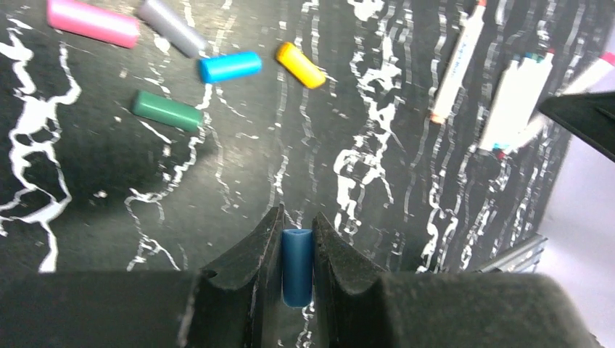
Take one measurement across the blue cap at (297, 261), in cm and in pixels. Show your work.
Physical span ≈ 2.9 cm
Endpoints: (297, 229), (297, 307)
Span in pixels = 307 - 229 = 78 px
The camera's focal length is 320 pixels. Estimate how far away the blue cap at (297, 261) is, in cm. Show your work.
Depth = focal length * physical span / span in pixels = 320 * 2.9 / 78 = 11.9 cm
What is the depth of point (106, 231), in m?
0.164
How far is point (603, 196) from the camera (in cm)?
54.6
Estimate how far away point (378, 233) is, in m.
0.304
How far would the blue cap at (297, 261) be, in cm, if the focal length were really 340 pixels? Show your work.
Depth = focal length * physical span / span in pixels = 340 * 2.9 / 78 = 12.6 cm
